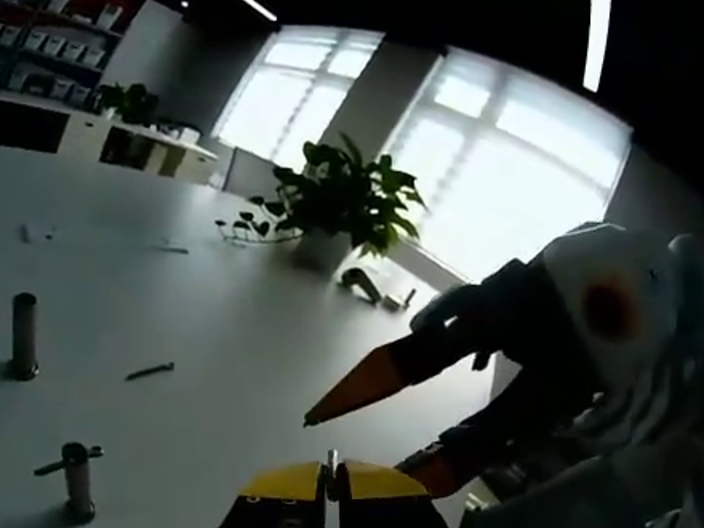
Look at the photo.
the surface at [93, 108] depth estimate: 2.5 metres
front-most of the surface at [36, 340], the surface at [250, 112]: The surface at [36, 340]
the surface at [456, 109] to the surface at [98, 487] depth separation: 2.4 metres
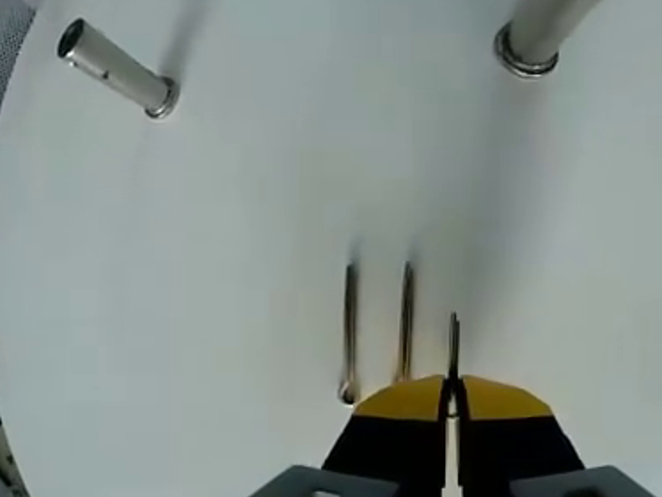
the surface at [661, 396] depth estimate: 0.1 metres
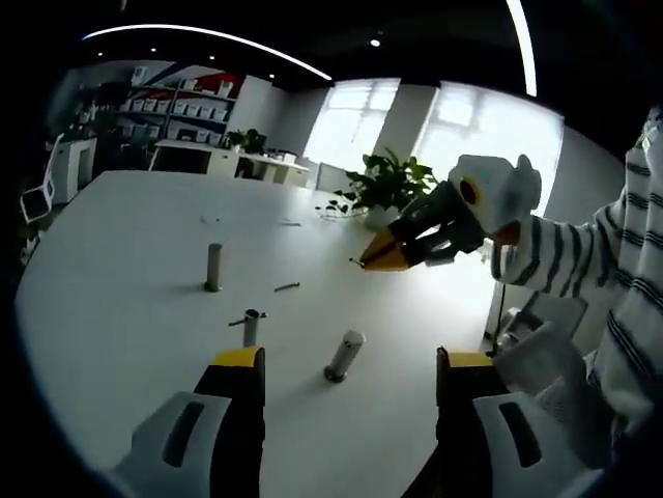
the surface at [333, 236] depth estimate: 0.7 metres
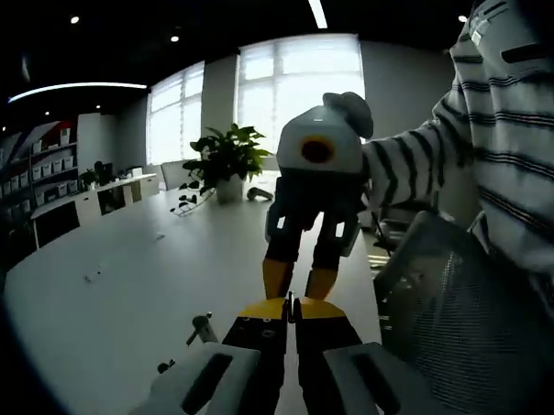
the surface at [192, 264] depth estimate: 0.4 metres
